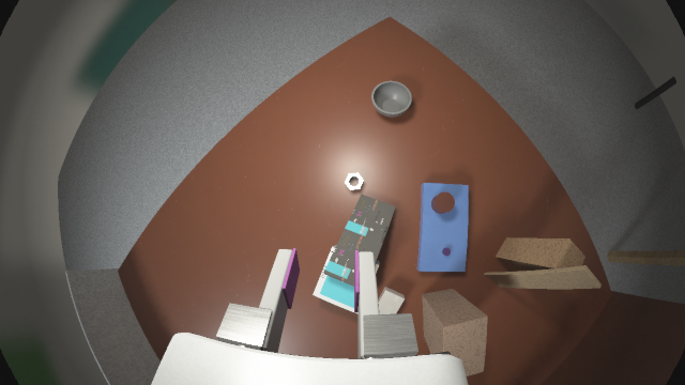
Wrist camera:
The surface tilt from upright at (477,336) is 90 degrees.
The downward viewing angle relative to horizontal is 77 degrees.
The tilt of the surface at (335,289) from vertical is 90 degrees.
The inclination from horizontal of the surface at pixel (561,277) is 79 degrees.
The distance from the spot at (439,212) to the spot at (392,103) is 10.1 inches.
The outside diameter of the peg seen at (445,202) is 1.4 inches.
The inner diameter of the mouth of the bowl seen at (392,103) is 2.9 inches.
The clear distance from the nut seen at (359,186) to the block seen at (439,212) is 4.5 inches.
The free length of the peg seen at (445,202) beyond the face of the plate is 1.3 inches.
